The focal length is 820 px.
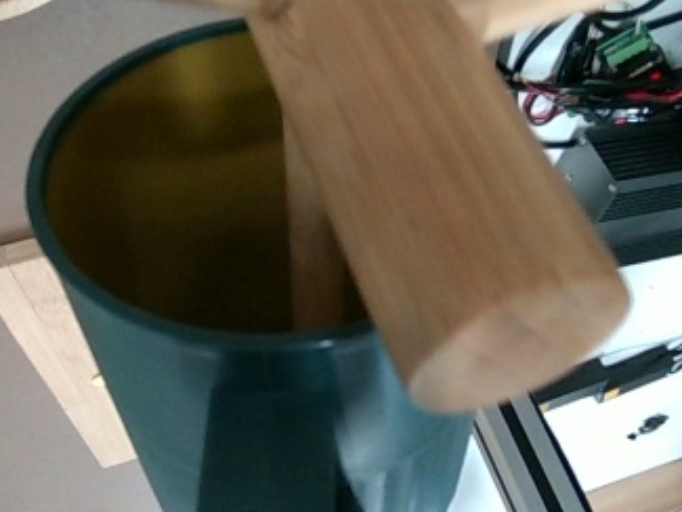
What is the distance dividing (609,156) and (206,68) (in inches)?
18.69

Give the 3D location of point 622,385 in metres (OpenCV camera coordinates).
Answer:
(0.365, 0.168, 1.047)

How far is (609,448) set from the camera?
140.3 cm

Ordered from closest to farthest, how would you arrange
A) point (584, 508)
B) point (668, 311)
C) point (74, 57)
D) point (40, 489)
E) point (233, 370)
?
point (233, 370), point (74, 57), point (584, 508), point (40, 489), point (668, 311)

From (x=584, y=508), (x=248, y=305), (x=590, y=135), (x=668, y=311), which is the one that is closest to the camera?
(x=248, y=305)

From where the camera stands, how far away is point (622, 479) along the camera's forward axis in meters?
1.671

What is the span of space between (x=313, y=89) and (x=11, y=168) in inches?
14.92

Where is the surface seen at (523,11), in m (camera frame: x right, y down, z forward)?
(0.021, -0.028, 0.096)

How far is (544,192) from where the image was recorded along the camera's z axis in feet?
0.253

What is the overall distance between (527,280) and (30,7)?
1.084 feet

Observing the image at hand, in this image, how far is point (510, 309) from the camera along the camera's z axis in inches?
2.82

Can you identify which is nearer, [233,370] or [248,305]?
[233,370]

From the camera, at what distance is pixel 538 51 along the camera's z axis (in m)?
0.511

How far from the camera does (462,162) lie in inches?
3.11

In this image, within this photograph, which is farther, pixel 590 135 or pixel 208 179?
pixel 590 135

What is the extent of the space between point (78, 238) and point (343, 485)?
0.060 m

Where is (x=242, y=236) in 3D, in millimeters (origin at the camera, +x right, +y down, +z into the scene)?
(-22, -4, 179)

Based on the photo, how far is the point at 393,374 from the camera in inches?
4.44

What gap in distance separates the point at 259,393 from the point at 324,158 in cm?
3.7

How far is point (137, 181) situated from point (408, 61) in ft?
0.262

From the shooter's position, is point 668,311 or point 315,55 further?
point 668,311

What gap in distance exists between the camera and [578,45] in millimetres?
515

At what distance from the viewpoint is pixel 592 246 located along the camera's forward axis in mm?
76
